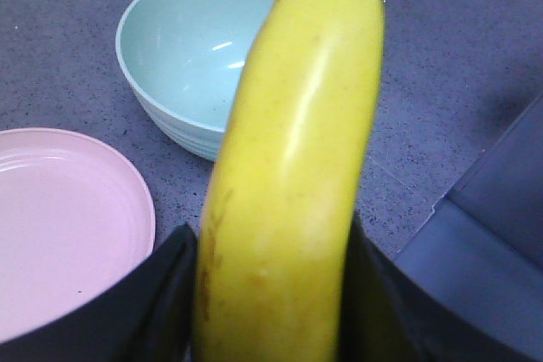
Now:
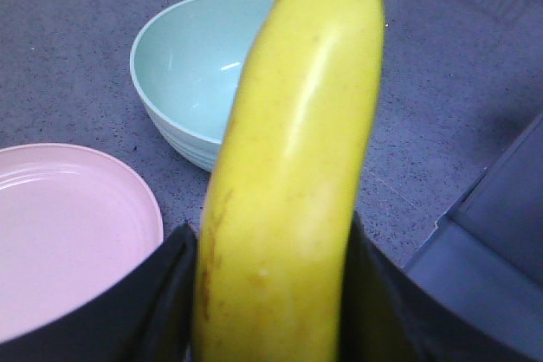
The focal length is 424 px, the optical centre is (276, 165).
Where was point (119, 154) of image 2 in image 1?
[109, 139]
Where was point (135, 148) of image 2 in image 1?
[125, 132]
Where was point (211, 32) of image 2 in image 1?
[202, 10]
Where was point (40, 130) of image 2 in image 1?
[26, 113]
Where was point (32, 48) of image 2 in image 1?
[15, 27]
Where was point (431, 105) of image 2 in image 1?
[430, 85]
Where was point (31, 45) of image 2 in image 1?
[14, 23]
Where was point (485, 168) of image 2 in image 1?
[483, 150]
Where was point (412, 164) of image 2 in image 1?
[410, 147]
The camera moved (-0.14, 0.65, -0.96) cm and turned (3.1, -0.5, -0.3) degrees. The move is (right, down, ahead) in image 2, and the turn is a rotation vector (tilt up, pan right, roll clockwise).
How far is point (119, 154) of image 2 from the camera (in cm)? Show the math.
In image 1: (109, 139)
Lens distortion: small
Without the rotation = (109, 139) rotated by (-3.1, 0.5, 0.3) degrees = (114, 161)
Shift in y = 161 - 154 = 7 px, too small to triangulate
Depth by eye ≈ 39.3 cm
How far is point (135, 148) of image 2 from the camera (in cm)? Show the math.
In image 1: (125, 132)
Lens distortion: small
Without the rotation = (125, 132) rotated by (-3.1, 0.5, 0.3) degrees = (130, 154)
Shift in y = 154 - 148 = 6 px, too small to triangulate
Depth by eye ≈ 40.0 cm
